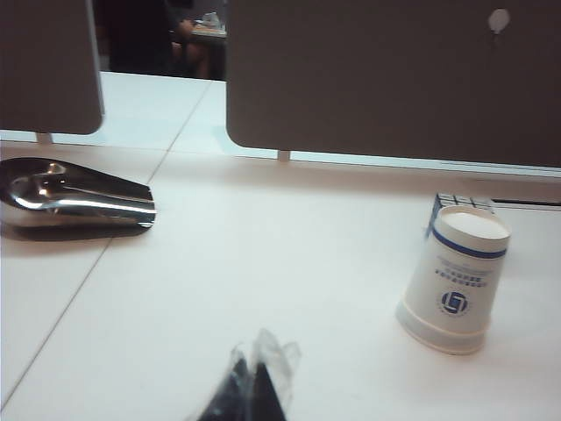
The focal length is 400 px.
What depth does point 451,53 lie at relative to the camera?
0.629 meters

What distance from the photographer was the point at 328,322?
34.5cm

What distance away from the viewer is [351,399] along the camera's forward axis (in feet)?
0.914

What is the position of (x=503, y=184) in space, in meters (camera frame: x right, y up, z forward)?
(0.370, 0.046, 0.687)

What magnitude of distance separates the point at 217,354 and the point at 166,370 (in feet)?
0.125

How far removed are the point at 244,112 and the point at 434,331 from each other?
18.34 inches

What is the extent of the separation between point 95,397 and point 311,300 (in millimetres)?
188

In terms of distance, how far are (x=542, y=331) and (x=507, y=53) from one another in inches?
18.38

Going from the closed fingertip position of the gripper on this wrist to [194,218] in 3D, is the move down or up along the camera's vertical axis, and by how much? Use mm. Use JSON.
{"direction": "up", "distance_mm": 29}

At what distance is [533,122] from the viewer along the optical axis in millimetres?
688

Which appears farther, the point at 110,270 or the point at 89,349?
the point at 110,270

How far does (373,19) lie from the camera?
600 mm

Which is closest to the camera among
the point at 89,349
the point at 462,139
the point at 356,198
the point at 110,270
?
the point at 89,349

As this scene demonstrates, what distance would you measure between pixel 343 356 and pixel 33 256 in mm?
312

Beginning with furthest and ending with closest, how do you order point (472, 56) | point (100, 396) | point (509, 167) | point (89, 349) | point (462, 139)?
point (509, 167), point (462, 139), point (472, 56), point (89, 349), point (100, 396)

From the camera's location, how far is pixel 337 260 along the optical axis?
433 mm

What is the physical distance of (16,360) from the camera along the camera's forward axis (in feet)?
0.926

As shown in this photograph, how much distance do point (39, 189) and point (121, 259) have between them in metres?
0.140

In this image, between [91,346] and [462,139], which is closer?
[91,346]

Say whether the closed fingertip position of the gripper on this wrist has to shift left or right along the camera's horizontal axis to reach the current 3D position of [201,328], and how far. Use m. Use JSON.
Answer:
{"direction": "left", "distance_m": 0.062}

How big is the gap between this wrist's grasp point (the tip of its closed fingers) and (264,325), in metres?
0.247

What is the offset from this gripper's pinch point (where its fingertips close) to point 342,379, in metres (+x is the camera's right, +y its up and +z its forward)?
(0.049, -0.085, 0.198)

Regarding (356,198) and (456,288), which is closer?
(456,288)

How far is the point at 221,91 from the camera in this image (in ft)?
3.915

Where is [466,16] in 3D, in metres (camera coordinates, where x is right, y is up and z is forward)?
(0.270, 0.295, 0.604)

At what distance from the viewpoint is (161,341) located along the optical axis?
12.21 inches

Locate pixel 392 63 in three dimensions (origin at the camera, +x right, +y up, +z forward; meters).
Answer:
(0.165, 0.234, 0.631)
